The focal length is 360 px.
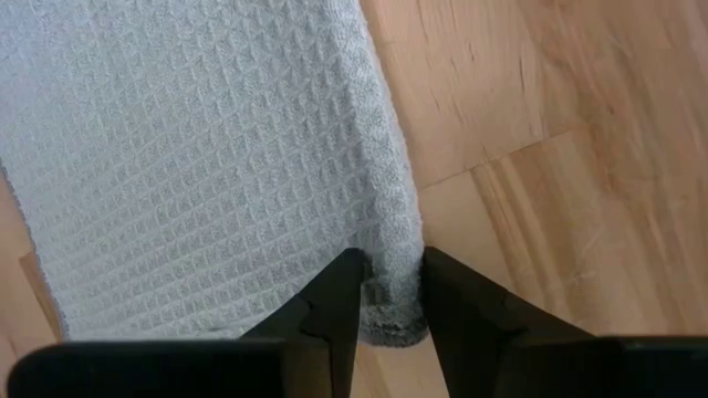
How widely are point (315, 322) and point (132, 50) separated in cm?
13.1

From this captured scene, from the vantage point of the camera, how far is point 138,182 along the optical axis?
0.473 ft

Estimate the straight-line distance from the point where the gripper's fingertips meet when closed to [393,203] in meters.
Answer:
0.02

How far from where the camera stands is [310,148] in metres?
0.12

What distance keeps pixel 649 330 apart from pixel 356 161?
8.9 centimetres

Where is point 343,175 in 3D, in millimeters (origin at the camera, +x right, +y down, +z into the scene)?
(-6, -8, 110)

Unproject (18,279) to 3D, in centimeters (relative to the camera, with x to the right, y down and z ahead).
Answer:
(-18.8, 4.3, 19.5)

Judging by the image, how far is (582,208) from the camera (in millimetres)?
91

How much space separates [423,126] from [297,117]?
4.0 cm

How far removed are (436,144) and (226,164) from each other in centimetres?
7.4

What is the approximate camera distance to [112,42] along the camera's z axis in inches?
5.36

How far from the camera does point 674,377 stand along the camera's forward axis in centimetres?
3.6

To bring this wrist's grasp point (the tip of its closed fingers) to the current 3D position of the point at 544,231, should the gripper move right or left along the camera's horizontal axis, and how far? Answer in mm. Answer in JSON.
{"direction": "right", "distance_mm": 38}

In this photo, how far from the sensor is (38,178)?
6.63 inches

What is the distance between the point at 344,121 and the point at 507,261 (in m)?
0.06

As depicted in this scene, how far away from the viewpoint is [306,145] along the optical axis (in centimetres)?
11.5

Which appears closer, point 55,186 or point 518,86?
point 518,86

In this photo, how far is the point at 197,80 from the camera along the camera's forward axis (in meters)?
0.12

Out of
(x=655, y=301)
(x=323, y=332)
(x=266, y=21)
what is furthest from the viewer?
(x=266, y=21)

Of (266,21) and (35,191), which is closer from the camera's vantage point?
(266,21)

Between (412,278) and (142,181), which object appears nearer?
(412,278)

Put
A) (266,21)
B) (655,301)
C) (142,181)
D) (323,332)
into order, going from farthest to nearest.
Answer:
1. (142,181)
2. (266,21)
3. (655,301)
4. (323,332)

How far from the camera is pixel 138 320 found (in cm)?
16.2

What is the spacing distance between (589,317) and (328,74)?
100 millimetres

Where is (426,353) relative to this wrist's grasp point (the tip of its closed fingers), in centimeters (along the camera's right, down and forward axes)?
(1.0, 3.0, 0.4)

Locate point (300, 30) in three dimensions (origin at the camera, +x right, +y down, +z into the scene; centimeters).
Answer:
(-1.8, -5.2, 10.8)

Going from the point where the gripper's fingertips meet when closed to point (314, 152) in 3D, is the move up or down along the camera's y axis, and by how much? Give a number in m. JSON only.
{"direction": "up", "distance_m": 0.034}
